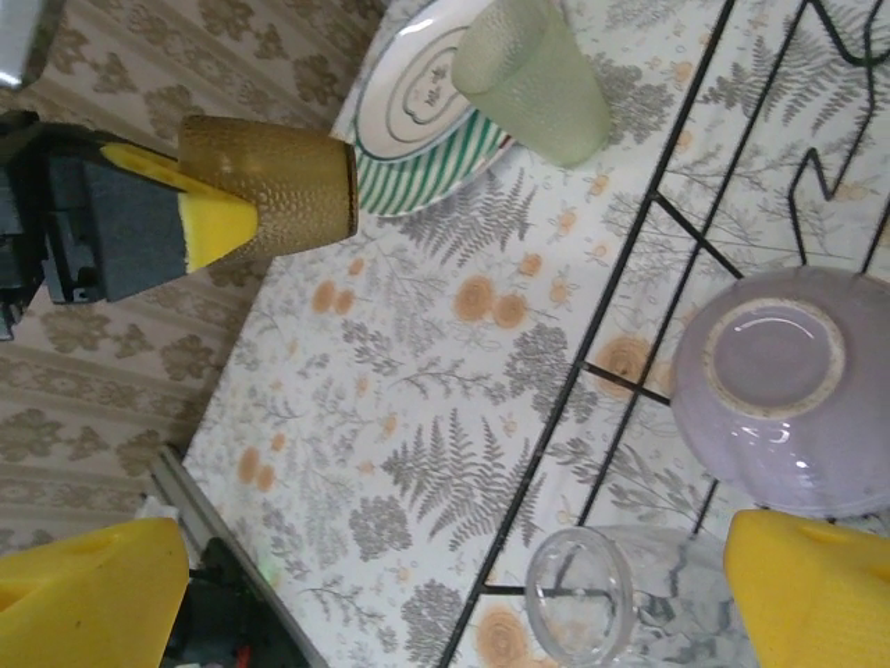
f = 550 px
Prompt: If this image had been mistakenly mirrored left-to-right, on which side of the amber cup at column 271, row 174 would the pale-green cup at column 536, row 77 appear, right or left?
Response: left

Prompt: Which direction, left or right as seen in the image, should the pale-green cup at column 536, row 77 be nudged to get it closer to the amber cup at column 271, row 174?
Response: left

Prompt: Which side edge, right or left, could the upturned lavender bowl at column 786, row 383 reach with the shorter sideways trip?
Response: right

